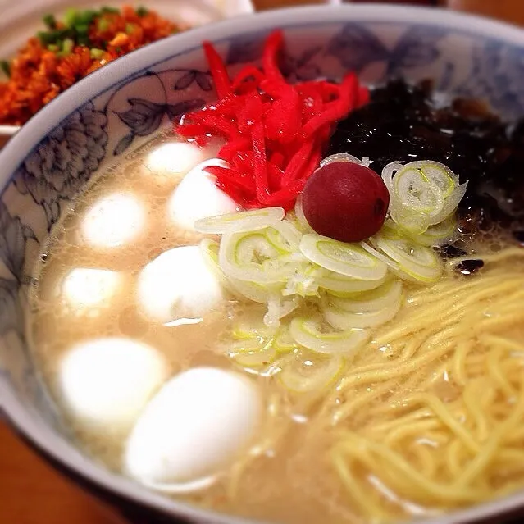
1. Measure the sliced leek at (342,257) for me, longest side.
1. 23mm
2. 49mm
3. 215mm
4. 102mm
1. 23mm
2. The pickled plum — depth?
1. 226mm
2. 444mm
1. 226mm
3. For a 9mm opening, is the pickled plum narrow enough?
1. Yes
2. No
2. No
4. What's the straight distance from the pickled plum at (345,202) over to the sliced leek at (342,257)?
14mm
